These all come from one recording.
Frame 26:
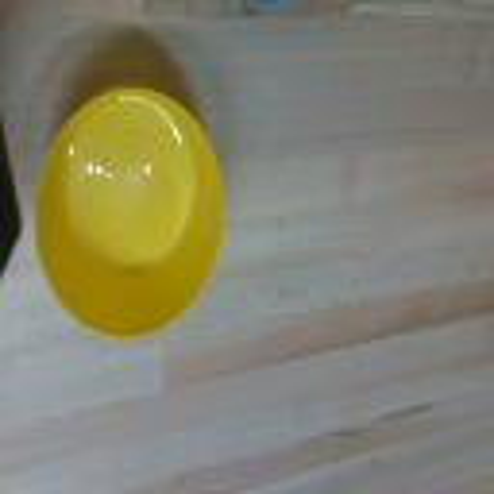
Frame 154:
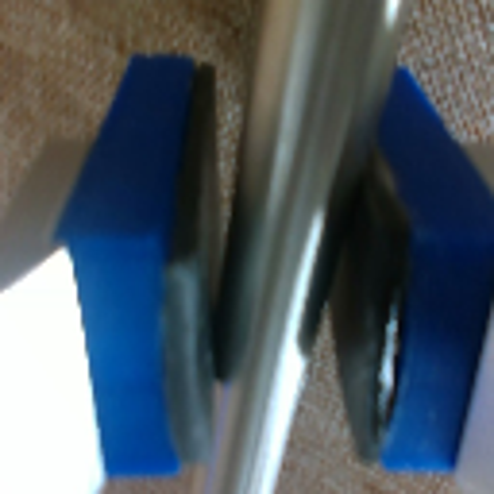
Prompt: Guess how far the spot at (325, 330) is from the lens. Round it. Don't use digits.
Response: Twenty-six centimetres

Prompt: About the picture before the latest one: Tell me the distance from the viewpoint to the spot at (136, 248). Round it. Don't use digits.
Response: Thirty-eight centimetres

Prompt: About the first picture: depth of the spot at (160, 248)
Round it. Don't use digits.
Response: Thirty-eight centimetres

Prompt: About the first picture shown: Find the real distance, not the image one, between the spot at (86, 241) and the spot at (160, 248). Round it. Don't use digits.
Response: Six centimetres

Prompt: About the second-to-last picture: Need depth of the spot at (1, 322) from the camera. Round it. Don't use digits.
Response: Thirty-seven centimetres

